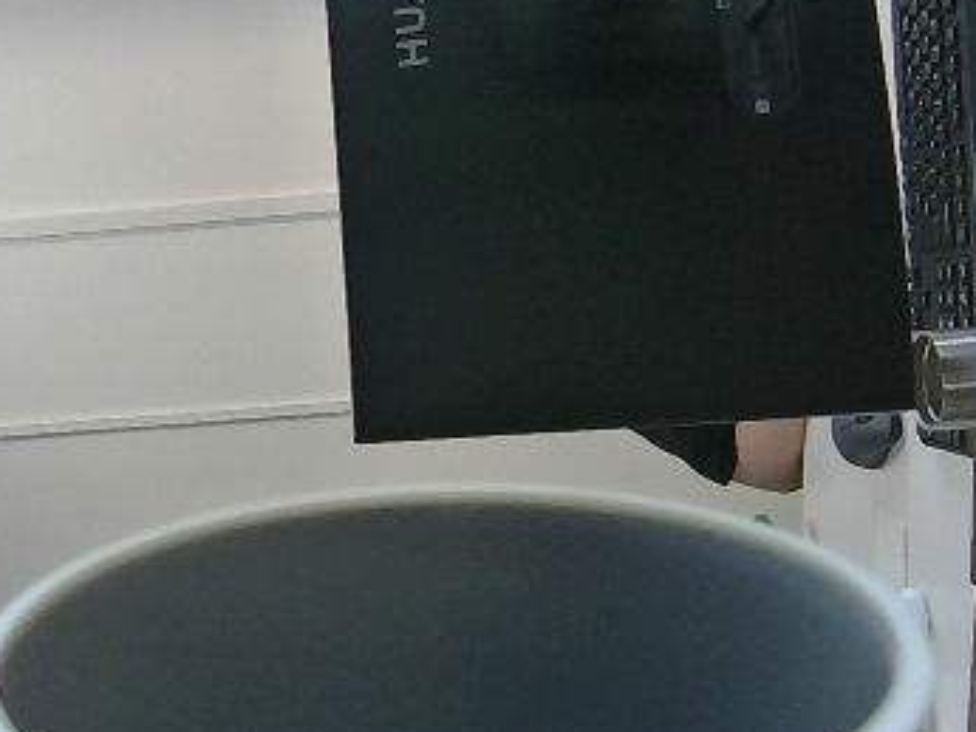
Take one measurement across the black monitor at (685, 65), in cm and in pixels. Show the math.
Real size ≈ 30.9 cm
Endpoints: (335, 89), (877, 53)
Apparent size = √((877 − 335)² + (89 − 53)²) = 543 px
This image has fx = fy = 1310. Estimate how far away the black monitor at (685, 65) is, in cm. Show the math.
Depth = focal length × real size / apparent size = 1310 × 30.9 / 543 = 74.5 cm
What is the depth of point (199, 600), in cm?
14.8
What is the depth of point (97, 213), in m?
2.668
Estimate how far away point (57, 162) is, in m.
2.653
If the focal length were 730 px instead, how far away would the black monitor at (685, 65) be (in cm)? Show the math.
Depth = focal length × real size / apparent size = 730 × 30.9 / 543 = 41.5 cm
